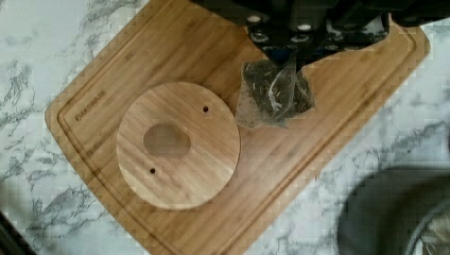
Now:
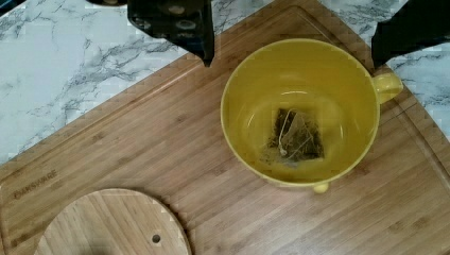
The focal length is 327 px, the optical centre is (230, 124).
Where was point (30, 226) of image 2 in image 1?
[98, 137]
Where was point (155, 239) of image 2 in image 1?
[205, 109]
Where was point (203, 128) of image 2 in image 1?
[212, 26]
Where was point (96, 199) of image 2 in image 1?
[150, 95]
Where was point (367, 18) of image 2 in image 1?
out of view
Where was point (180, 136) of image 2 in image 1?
[196, 37]
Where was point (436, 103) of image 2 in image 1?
out of view
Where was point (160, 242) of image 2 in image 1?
[209, 110]
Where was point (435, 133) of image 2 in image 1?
out of view
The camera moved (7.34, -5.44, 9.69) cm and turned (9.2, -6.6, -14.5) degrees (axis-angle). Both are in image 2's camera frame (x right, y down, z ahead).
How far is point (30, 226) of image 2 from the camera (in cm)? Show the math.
Same point in image 1: (98, 137)
Lens distortion: small
With the camera's turn undone = (98, 137) rotated by (-9.2, 6.6, 14.5) degrees = (133, 160)
Parallax in x = 133 - 30 = 103 px
Pixels from centre = 133 - 230 = -97 px
Depth = (focal length · move right - pixels from centre · move ahead) / parallax = (327 · 7.34 - (-97) · 9.69) / 103 = (2400.18 - (-939.93)) / 103 = 3340.11 / 103 = 32.4 cm
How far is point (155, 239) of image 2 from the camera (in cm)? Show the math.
Same point in image 1: (205, 109)
Lens distortion: small
With the camera's turn undone = (205, 109) rotated by (-9.2, 6.6, 14.5) degrees = (240, 160)
Parallax in x = 240 - 155 = 85 px
Pixels from centre = 240 - 230 = 10 px
Depth = (focal length · move right - pixels from centre · move ahead) / parallax = (327 · 7.34 - 10 · 9.69) / 85 = (2400.18 - 96.9) / 85 = 2303.28 / 85 = 27.1 cm
